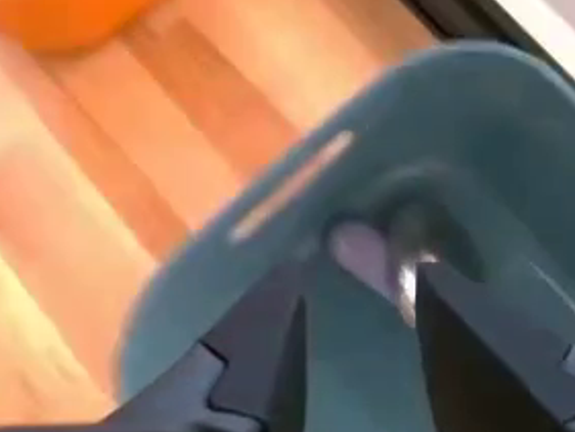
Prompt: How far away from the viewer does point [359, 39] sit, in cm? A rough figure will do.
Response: Approx. 26 cm.

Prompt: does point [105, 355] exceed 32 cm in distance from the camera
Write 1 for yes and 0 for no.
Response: 0

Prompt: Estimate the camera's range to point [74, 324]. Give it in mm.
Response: Approx. 252 mm.

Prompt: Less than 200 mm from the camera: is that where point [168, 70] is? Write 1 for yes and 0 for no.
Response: 0

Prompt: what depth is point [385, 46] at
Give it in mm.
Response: Approx. 257 mm.

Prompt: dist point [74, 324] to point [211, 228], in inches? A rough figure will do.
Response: Approx. 4 in.

